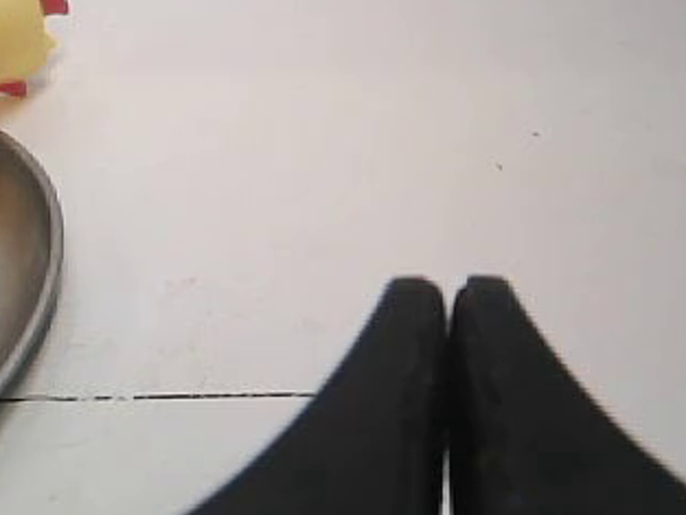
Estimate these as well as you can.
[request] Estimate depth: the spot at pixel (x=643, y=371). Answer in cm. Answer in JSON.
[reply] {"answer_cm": 35}
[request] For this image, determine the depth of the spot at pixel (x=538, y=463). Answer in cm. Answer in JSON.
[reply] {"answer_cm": 8}
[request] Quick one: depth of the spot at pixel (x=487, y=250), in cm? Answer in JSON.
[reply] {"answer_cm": 40}
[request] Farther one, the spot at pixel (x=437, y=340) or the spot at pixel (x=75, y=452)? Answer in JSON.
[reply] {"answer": "spot at pixel (x=75, y=452)"}
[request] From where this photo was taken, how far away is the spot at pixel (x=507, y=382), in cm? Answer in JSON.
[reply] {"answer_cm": 9}
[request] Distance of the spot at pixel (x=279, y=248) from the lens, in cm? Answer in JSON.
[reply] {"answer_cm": 41}
